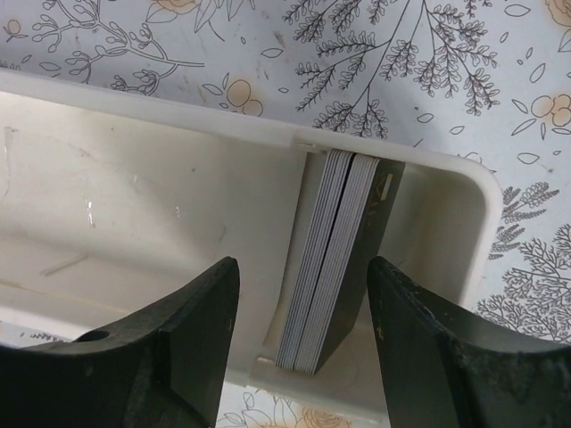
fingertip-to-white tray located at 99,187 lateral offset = left 106 mm
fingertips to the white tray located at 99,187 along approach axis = 59 mm
